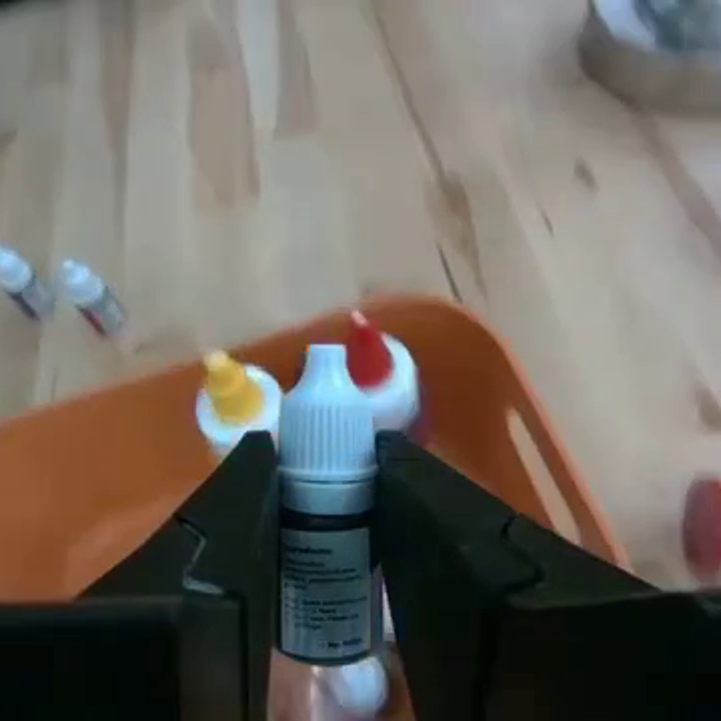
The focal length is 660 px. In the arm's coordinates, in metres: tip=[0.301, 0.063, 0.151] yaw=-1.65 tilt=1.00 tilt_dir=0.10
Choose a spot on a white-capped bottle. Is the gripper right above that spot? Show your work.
White-capped bottle: pixel (323, 503)
Going straight down, the gripper lands at: (339, 469)
Error right in the picture ~ 0.000 m
Error up in the picture ~ -0.011 m
Picture right, in the arm's axes = (cos(yaw), sin(yaw)) = (cos(-1.65), sin(-1.65)) = (-0.079, -0.997)
Picture up, in the arm's axes = (-sin(yaw), cos(yaw)) = (0.997, -0.079)
Move = error right * picture right + error up * picture up = 0.000 * (-0.079, -0.997) + (-0.011) * (0.997, -0.079) = (-0.011, 0.001) m
New position = tip + move = (0.301, 0.063) + (-0.011, 0.001) = (0.290, 0.064) m
Length of the move = sqrt((-0.011)**2 + 0.001**2) = 0.011 m
Lined up (within 0.02 m)? 0.011 < 0.02, so yes
